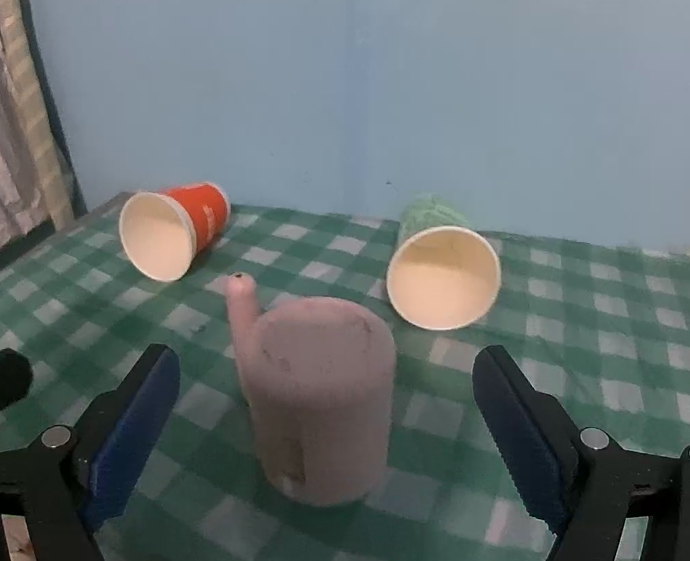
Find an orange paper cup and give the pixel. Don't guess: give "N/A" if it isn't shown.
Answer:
(170, 238)
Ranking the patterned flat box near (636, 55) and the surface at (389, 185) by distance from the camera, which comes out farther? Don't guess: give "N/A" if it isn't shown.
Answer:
N/A
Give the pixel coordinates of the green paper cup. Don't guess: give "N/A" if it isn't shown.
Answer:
(439, 267)
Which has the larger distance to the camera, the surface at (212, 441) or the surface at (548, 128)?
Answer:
The surface at (548, 128).
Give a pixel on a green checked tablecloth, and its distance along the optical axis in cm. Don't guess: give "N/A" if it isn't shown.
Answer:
(584, 343), 30 centimetres
